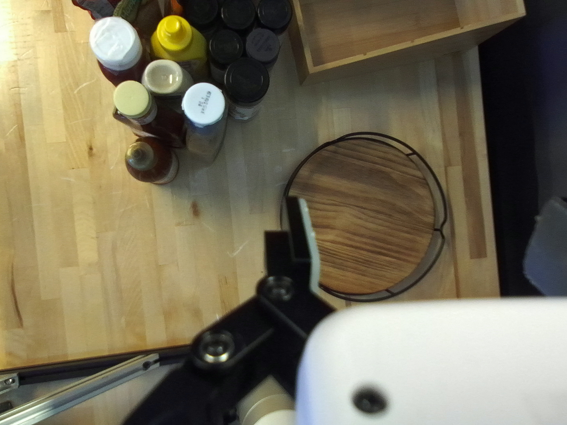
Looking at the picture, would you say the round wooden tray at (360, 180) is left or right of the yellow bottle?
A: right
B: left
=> A
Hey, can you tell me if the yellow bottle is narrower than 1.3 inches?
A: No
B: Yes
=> A
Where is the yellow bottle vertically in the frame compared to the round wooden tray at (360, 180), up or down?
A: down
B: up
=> B
